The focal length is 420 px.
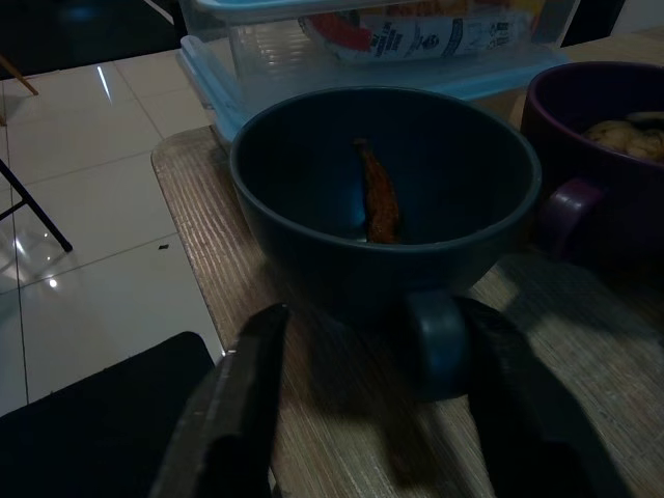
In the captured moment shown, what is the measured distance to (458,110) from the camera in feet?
0.524

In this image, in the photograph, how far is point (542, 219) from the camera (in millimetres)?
160

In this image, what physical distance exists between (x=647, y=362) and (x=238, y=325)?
0.516ft

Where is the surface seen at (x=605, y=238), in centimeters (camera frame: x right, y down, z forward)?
(11.2, -0.3, 17.0)

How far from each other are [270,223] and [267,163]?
0.175ft

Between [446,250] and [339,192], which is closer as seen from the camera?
[446,250]

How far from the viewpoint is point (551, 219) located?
0.157 metres

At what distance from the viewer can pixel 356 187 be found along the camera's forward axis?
0.618ft

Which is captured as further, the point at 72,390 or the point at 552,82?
the point at 72,390

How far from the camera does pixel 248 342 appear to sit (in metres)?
0.091

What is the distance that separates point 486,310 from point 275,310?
0.172ft

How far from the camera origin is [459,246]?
10.2 cm

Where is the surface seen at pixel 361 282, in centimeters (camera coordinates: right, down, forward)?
(0.8, 1.0, 11.0)

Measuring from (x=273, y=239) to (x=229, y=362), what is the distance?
4.1cm

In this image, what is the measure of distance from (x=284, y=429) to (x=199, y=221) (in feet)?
0.406

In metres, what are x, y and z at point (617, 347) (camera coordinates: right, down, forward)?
(0.111, 0.040, 0.162)

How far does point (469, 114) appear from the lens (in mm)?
157

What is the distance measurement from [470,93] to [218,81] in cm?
13.5

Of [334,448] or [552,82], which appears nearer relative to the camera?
[334,448]

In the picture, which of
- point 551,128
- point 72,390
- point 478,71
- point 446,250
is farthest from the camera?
point 72,390

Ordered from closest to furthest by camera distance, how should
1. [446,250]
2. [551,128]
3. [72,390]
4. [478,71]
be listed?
[446,250] → [551,128] → [478,71] → [72,390]

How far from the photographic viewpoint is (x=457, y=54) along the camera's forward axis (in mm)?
213

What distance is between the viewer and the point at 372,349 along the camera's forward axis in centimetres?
16.3
